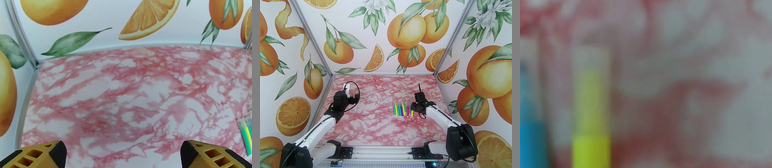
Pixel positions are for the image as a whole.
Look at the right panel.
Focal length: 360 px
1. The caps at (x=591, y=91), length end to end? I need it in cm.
3.8 centimeters
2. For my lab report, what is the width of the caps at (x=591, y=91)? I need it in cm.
1.5 centimeters
